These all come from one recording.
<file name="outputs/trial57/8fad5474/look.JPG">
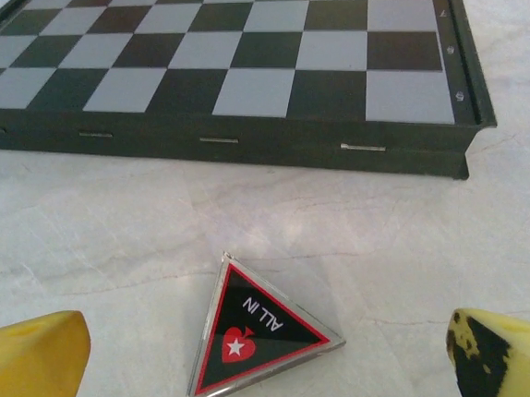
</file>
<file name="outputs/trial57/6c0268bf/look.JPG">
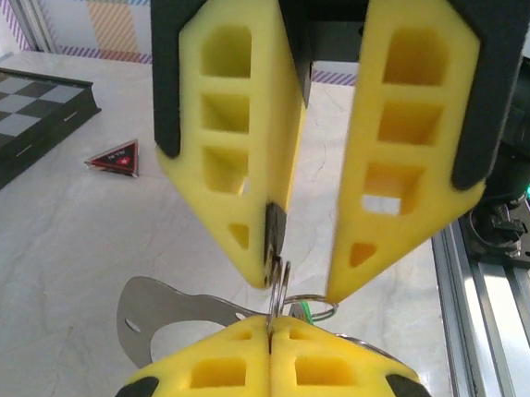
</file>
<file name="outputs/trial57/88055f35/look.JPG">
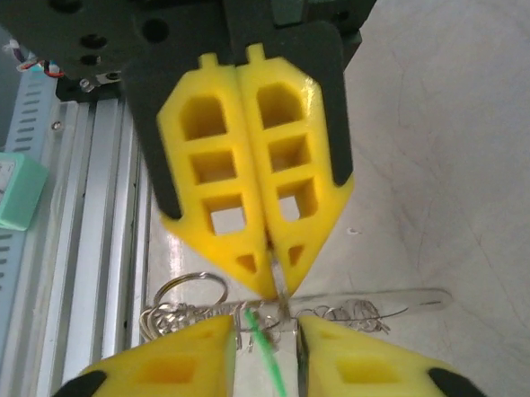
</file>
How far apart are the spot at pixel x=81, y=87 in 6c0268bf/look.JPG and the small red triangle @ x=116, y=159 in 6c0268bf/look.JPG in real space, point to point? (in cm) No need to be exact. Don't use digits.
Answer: Fourteen centimetres
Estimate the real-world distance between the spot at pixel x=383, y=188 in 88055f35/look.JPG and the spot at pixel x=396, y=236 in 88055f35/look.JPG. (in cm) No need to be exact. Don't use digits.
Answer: Four centimetres
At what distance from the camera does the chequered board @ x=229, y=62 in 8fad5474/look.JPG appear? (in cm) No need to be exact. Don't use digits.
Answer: Twenty-two centimetres
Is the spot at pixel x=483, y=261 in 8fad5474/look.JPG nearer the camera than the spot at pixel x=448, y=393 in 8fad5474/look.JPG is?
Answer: No
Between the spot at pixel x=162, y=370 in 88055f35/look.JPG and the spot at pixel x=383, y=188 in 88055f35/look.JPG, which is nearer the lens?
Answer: The spot at pixel x=162, y=370 in 88055f35/look.JPG
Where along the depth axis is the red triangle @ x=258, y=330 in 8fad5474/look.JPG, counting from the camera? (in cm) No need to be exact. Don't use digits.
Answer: Sixteen centimetres
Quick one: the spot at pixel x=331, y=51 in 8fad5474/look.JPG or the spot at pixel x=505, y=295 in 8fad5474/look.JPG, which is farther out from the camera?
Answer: The spot at pixel x=331, y=51 in 8fad5474/look.JPG
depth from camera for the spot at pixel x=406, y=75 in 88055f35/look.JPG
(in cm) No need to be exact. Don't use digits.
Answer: Thirty-two centimetres
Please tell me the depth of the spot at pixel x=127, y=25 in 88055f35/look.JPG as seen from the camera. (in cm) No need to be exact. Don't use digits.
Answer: Nine centimetres
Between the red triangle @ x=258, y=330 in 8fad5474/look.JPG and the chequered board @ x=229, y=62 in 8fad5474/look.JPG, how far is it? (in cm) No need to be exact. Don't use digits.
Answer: Fifteen centimetres
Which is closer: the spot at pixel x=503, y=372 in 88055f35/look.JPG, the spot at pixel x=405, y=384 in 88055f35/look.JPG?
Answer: The spot at pixel x=405, y=384 in 88055f35/look.JPG
